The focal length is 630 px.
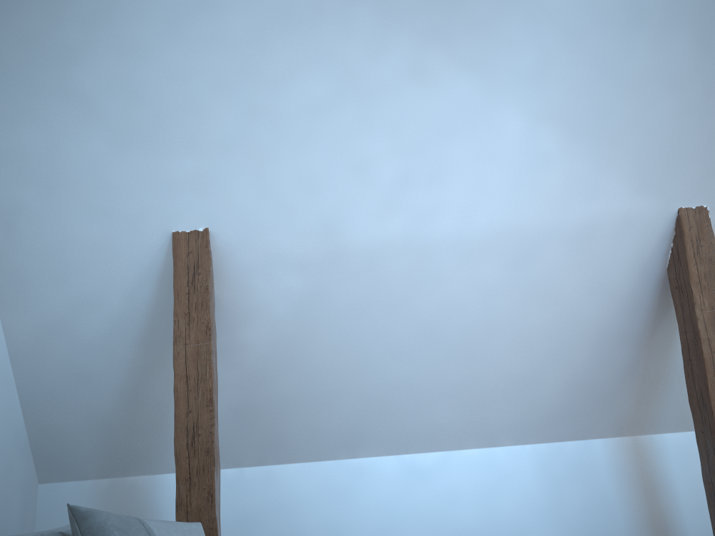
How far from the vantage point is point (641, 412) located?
10.5 ft

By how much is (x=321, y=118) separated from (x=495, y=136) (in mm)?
728

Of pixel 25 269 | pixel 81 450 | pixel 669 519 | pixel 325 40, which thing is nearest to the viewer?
pixel 325 40

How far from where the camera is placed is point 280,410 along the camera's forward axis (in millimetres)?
2976

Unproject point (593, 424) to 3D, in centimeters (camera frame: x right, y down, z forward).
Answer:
(120, 79, 321)

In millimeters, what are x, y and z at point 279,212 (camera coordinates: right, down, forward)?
(-328, -231, 2646)

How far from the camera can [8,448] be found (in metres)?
2.69

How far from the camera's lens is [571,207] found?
2782 millimetres

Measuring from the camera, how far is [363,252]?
275 centimetres

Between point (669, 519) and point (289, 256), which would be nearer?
point (289, 256)

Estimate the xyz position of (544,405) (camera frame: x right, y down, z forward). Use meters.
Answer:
(0.93, 0.68, 3.13)

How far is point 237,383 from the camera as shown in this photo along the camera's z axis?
2.90m

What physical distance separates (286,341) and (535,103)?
1478 millimetres

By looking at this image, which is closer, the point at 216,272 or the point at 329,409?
the point at 216,272

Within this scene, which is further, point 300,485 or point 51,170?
point 300,485

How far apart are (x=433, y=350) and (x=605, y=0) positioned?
1633mm

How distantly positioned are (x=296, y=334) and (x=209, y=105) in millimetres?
1056

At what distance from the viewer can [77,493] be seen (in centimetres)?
297

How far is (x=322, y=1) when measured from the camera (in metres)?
2.38

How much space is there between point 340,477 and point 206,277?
122 cm

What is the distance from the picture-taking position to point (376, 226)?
2714 millimetres

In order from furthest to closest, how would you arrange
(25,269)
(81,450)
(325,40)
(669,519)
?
(669,519) → (81,450) → (25,269) → (325,40)

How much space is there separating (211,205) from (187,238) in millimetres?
170
